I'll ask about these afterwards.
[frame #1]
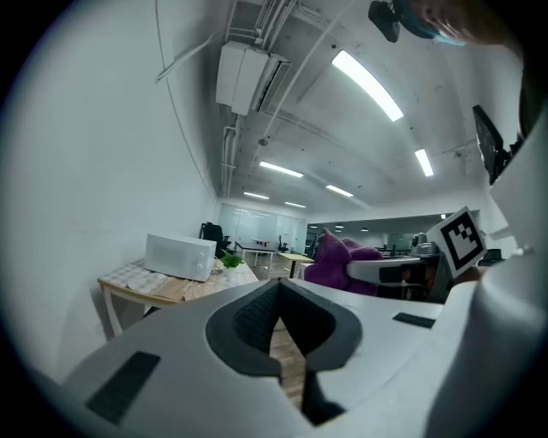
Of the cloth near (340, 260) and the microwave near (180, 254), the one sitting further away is the microwave.
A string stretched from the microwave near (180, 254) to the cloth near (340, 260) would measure 91 cm.
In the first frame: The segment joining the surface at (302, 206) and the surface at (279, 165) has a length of 369 cm.
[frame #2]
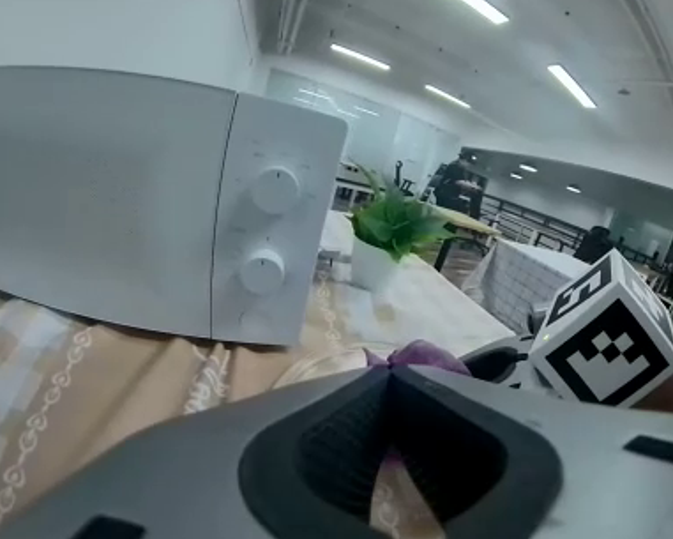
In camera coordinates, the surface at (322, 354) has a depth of 32 cm.
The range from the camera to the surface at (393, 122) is 493 cm.
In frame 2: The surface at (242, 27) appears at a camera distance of 222 cm.
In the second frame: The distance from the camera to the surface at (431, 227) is 42 cm.
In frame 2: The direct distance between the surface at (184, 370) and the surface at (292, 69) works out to 587 cm.
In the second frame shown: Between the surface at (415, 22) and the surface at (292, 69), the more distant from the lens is the surface at (292, 69).
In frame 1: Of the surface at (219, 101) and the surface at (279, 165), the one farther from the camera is the surface at (279, 165).
